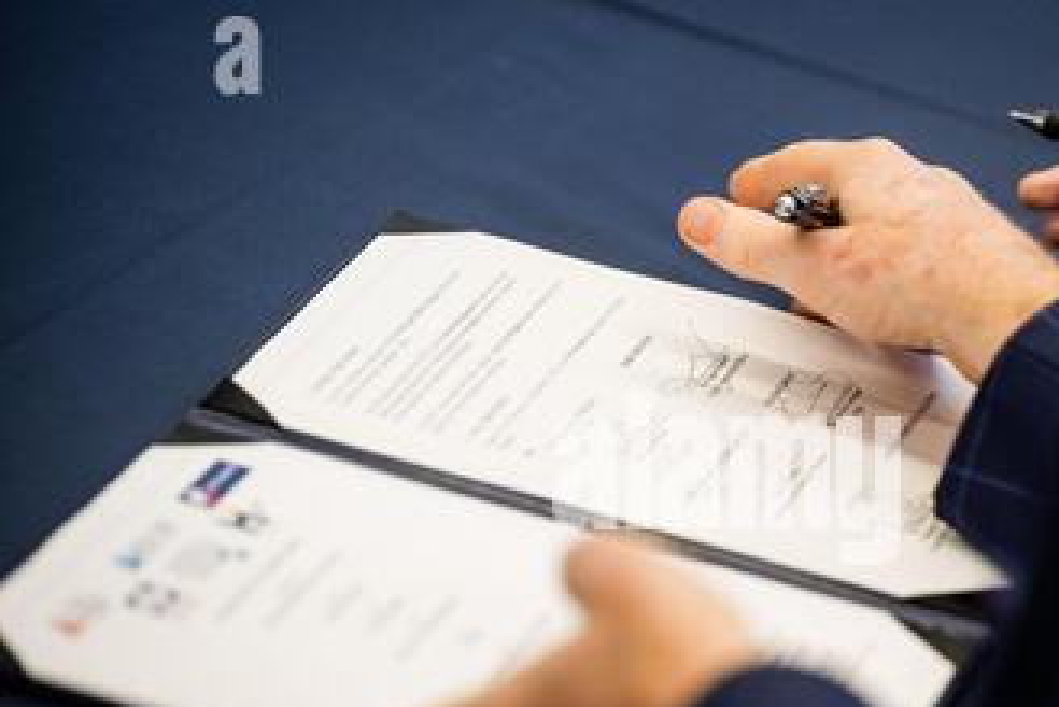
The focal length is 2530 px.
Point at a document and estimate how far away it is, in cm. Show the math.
Location: (634, 408)
Endpoints: (298, 317), (996, 576)
Span in pixels = sqrt((996 - 298)**2 + (576 - 317)**2) = 745 px
Actual span ~ 28.4 cm
Distance from the camera = focal length * actual span / span in pixels = 2530 * 28.4 / 745 = 96.4 cm
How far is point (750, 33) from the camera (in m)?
1.248
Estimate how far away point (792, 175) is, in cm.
104.0
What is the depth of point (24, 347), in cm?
97.6
